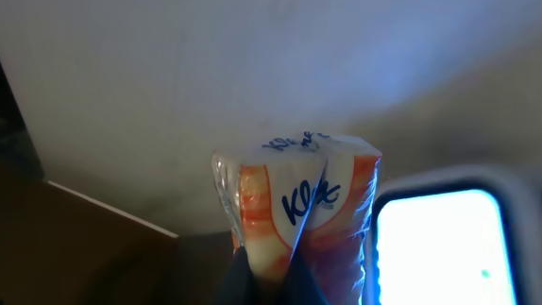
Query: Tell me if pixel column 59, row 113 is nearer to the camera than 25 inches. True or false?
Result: True.
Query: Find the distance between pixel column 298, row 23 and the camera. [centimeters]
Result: 16.0
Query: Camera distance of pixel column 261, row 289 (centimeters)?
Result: 8.1
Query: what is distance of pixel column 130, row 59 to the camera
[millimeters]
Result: 230
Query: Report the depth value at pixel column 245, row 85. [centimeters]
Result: 21.6
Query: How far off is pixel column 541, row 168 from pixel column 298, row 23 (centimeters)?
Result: 17.9
